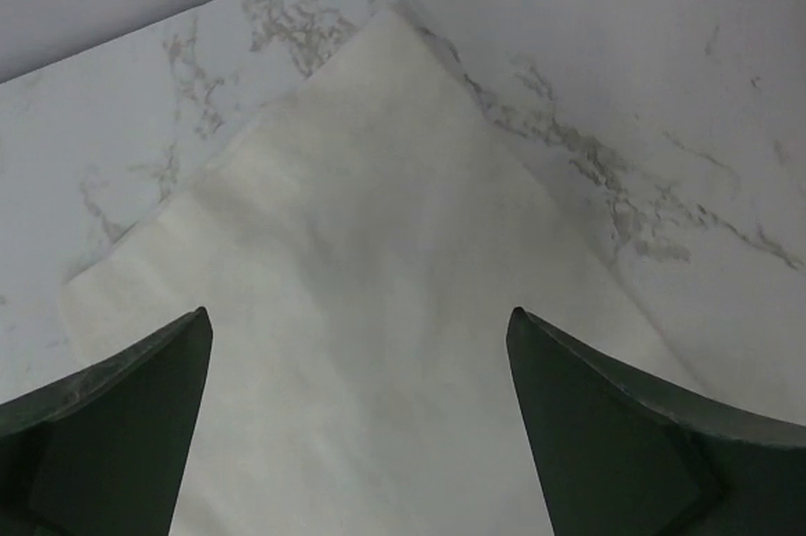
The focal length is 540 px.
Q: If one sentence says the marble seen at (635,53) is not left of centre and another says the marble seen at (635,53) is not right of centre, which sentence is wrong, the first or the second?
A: the second
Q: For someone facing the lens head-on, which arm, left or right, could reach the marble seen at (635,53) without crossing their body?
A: left
